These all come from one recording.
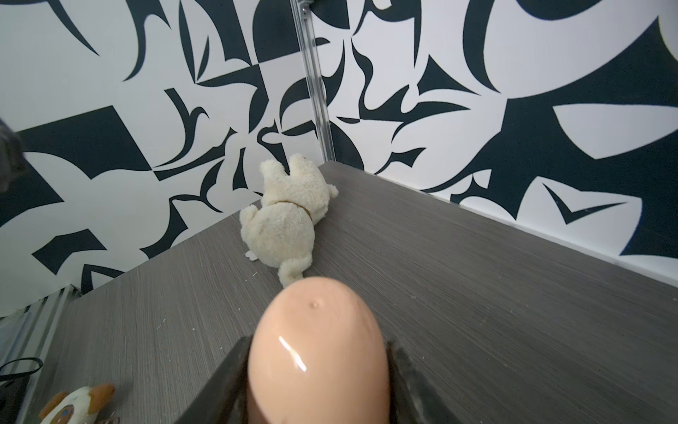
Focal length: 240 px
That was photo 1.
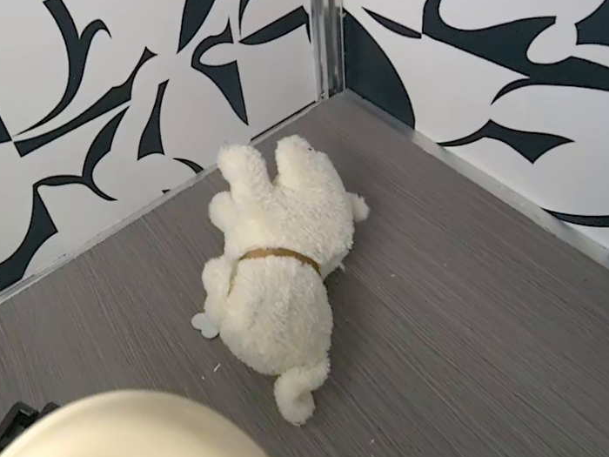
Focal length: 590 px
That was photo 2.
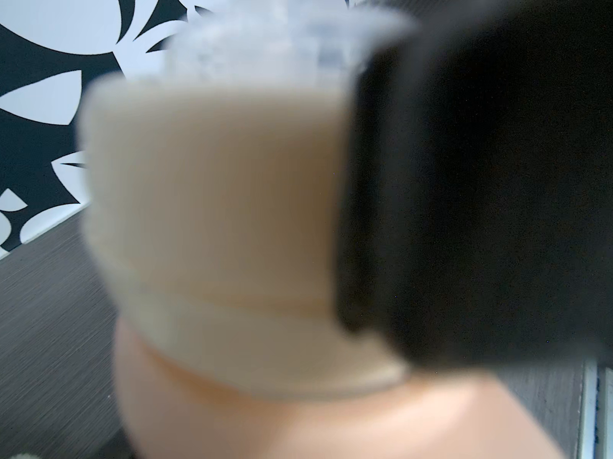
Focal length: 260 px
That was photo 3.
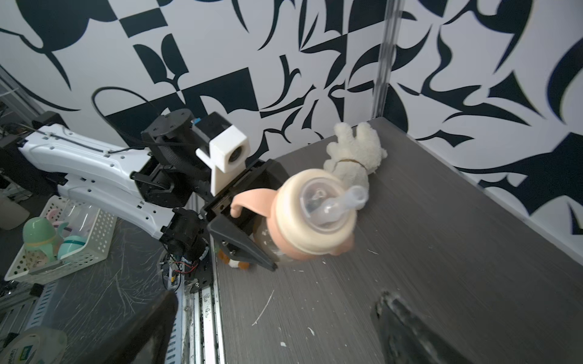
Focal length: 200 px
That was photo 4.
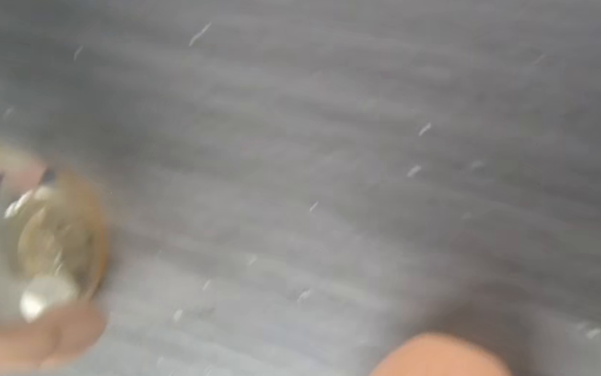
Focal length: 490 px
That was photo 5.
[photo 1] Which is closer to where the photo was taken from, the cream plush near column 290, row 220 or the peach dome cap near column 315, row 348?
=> the peach dome cap
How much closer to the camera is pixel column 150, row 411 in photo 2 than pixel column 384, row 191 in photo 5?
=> 8.4 centimetres
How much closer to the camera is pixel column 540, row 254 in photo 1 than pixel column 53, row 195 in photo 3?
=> 7.6 centimetres
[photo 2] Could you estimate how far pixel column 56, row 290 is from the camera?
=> about 71.1 centimetres
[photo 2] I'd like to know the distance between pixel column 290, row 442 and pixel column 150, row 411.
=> about 51.4 centimetres
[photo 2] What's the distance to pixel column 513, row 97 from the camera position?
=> about 70.7 centimetres
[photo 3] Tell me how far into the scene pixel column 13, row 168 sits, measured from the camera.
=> about 36.4 centimetres
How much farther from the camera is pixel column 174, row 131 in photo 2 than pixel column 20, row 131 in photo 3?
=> 46.2 centimetres
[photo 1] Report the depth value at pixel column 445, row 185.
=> about 50.6 centimetres
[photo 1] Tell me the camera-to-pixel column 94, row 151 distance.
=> about 48.6 centimetres
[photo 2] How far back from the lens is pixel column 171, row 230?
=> about 75.8 centimetres
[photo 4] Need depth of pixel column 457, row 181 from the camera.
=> about 55.6 centimetres
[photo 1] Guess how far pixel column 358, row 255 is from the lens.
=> about 41.7 centimetres
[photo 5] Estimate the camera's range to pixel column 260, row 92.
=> about 19.8 centimetres
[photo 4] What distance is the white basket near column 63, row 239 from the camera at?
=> about 59.7 centimetres
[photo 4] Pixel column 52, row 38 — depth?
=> about 45.3 centimetres
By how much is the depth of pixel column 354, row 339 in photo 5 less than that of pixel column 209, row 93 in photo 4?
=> 45.0 centimetres
